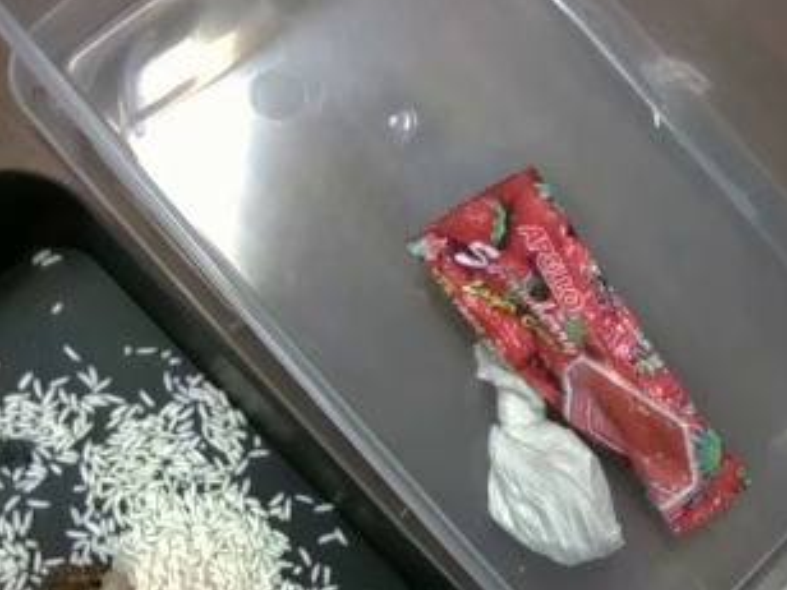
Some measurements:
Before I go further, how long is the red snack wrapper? Around 0.134 m, longest side.
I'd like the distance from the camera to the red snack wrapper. That's 0.280 m.
